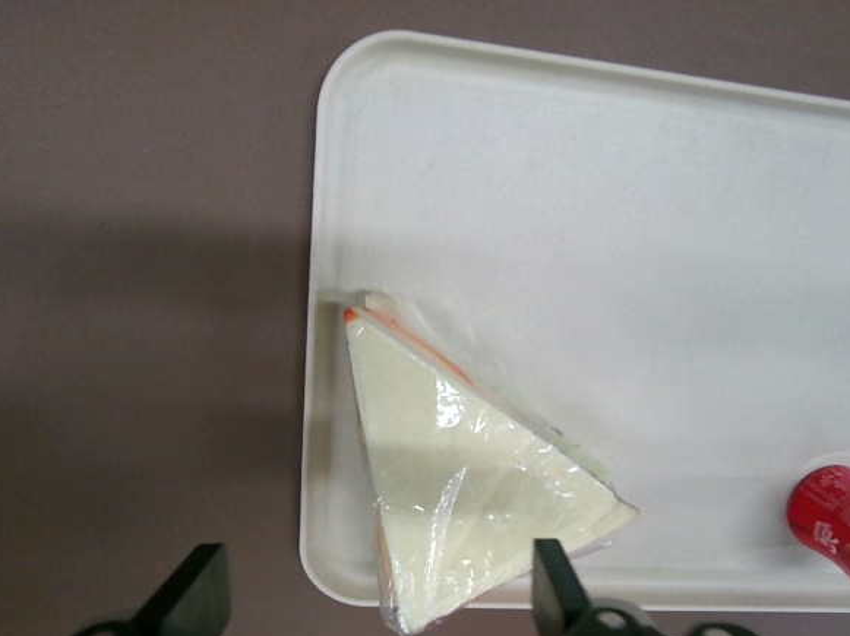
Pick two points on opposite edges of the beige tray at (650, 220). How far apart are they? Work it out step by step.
Actual size ≈ 27.0 cm
Edges: (610, 595), (627, 67)
Size in the image = √((627 − 610)² + (595 − 67)²) = 528 px
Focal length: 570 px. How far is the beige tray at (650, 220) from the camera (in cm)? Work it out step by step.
Depth = focal length × actual size / size in the image = 570 × 27.0 / 528 = 29.1 cm
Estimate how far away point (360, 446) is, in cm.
25.5
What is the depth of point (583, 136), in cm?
25.3
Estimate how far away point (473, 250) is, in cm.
26.1
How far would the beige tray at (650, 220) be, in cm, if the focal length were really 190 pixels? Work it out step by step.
Depth = focal length × actual size / size in the image = 190 × 27.0 / 528 = 9.7 cm
